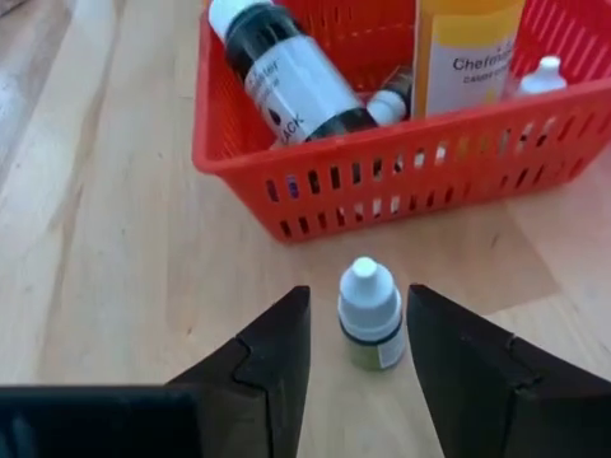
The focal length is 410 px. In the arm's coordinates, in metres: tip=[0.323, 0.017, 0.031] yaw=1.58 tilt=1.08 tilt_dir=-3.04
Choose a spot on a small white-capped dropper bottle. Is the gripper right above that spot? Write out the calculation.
Small white-capped dropper bottle: pixel (369, 316)
Where the gripper would land: (358, 302)
Error right in the image ≈ 0.003 m
Error up in the image ≈ -0.004 m
Image right, in the arm's axes = (cos(yaw), sin(yaw)) = (cos(1.58), sin(1.58)) = (-0.009, 1.000)
Image up, in the arm's axes = (-sin(yaw), cos(yaw)) = (-1.000, -0.009)
Move = error right × image right + error up × image up = 0.003 × (-0.009, 1.000) + (-0.004) × (-1.000, -0.009) = (0.004, 0.003) m
New position = tip + move = (0.323, 0.017) + (0.004, 0.003) = (0.327, 0.020) m
Length of the move = √(0.004² + 0.003²) = 0.005 m
Lined up (within 0.02 m)? 0.005 < 0.02, so yes
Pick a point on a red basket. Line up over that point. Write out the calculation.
Red basket: pixel (443, 140)
Where the gripper would land: (358, 302)
Error right in the image ≈ 0.030 m
Error up in the image ≈ 0.046 m
Image right, in the arm's axes = (cos(yaw), sin(yaw)) = (cos(1.58), sin(1.58)) = (-0.009, 1.000)
Image up, in the arm's axes = (-sin(yaw), cos(yaw)) = (-1.000, -0.009)
Move = error right × image right + error up × image up = 0.030 × (-0.009, 1.000) + 0.046 × (-1.000, -0.009) = (-0.046, 0.030) m
New position = tip + move = (0.323, 0.017) + (-0.046, 0.030) = (0.277, 0.047) m
Length of the move = √((-0.046)² + 0.030²) = 0.055 m
Lined up before moving (within 0.02 m)? 0.055 ≥ 0.02, so no
